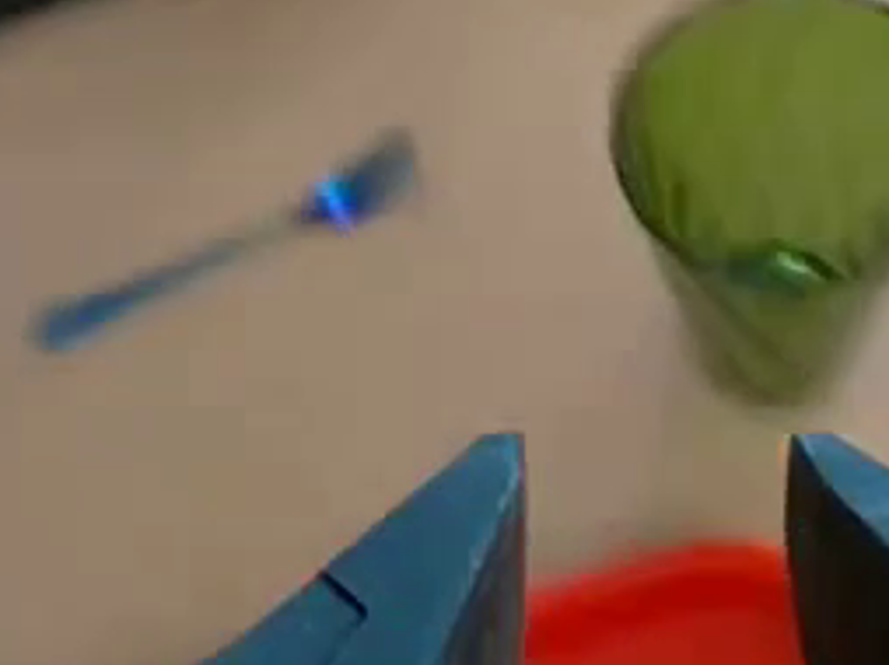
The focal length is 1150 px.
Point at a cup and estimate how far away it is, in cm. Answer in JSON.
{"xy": [785, 152], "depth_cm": 37.2}
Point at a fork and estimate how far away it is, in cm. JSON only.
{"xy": [218, 250], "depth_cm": 51.5}
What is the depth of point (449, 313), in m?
0.484
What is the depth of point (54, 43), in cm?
58.3
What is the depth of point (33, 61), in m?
0.580
